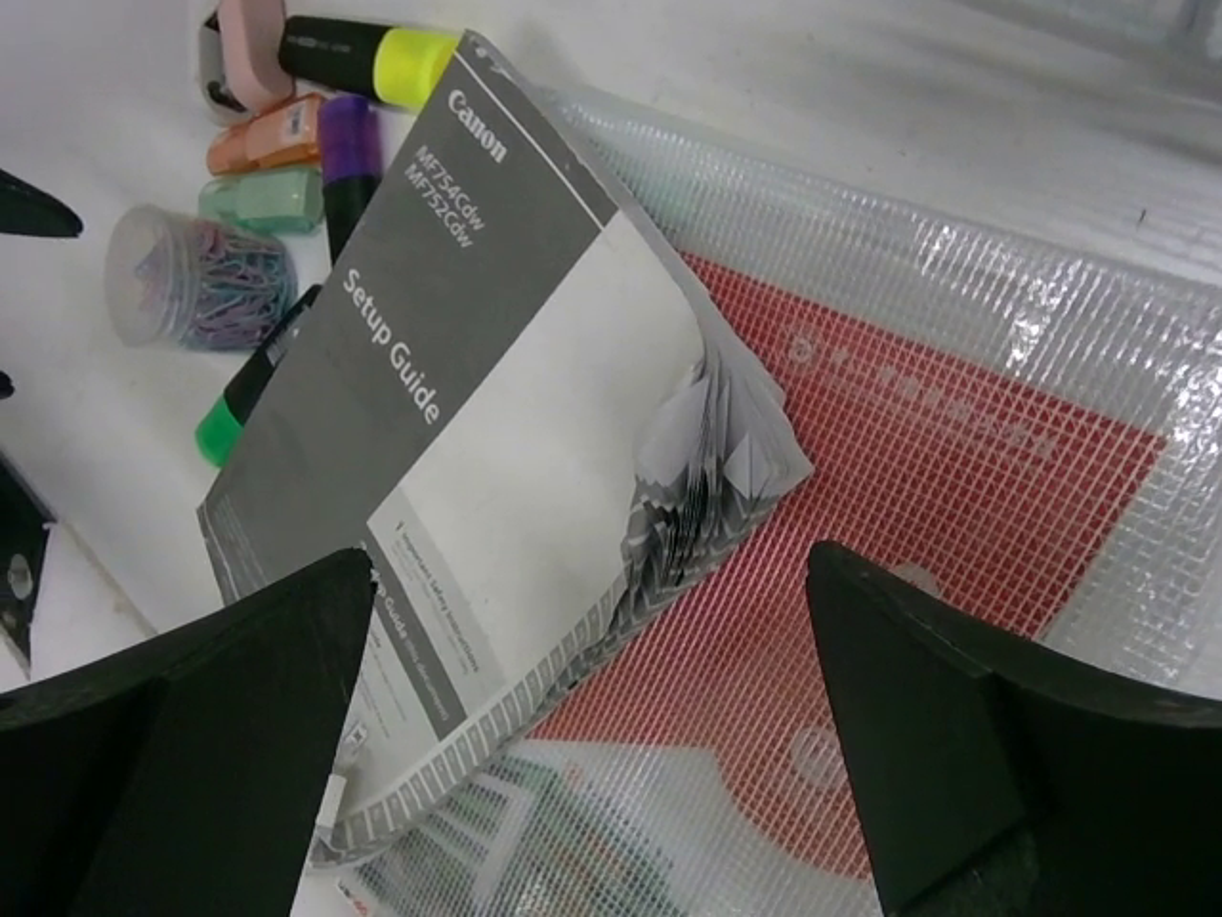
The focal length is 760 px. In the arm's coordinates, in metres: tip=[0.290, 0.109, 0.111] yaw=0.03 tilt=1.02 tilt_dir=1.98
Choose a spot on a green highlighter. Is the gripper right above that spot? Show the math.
Green highlighter: at (273, 201)
Spot straight below the gripper: (676, 548)
Error right in the image ≈ -0.207 m
Error up in the image ≈ 0.140 m
Image right, in the arm's axes = (cos(yaw), sin(yaw)) = (cos(0.03), sin(0.03)) = (1.000, 0.030)
Image up, in the arm's axes = (-sin(yaw), cos(yaw)) = (-0.030, 1.000)
Move = error right × image right + error up × image up = -0.207 × (1.000, 0.030) + 0.140 × (-0.030, 1.000) = (-0.211, 0.134) m
New position = tip + move = (0.290, 0.109) + (-0.211, 0.134) = (0.079, 0.243) m
Distance to move = √((-0.211)² + 0.134²) = 0.250 m
Lined up (within 0.02 m)? 0.250 ≥ 0.02, so no
